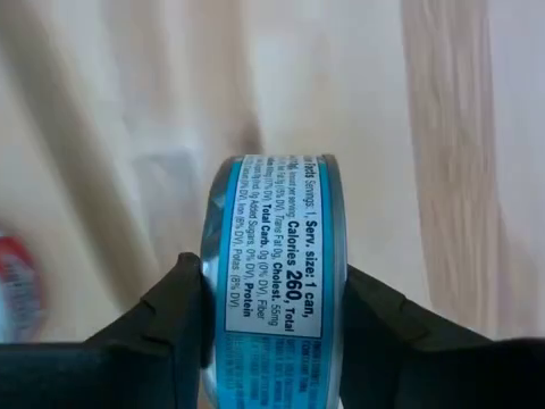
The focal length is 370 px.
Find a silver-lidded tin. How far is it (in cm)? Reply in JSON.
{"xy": [273, 240], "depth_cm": 8.8}
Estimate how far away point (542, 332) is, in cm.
22.5
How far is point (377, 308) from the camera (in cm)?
7.0
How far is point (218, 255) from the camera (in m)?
0.09
